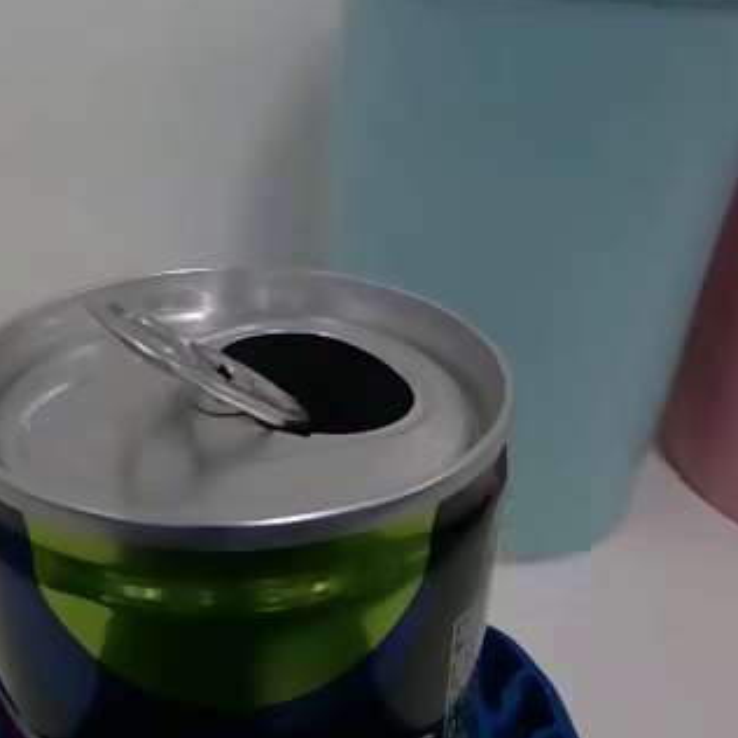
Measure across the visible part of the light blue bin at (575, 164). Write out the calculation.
Physical size ≈ 13.4 cm
Opposite edges: (337, 227), (704, 268)
Apparent size = √((704 − 337)² + (268 − 227)²) = 369 px
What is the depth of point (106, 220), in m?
0.454
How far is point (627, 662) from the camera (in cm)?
32.5
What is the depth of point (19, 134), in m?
0.428
